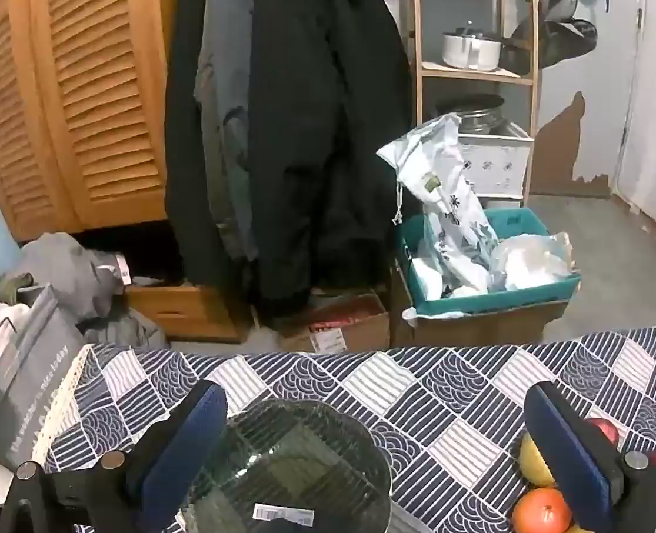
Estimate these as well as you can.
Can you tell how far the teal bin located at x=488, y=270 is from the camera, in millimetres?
Approximately 675 millimetres.
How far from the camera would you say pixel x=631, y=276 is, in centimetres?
Pixel x=631, y=276 sits about 108 centimetres away.
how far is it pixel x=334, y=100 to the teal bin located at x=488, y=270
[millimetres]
Best guess: 443 millimetres.
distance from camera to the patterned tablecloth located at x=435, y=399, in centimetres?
43 centimetres from the camera.
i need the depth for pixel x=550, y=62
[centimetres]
Roughly 71 centimetres from the viewpoint.
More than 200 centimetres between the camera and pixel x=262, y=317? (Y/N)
N
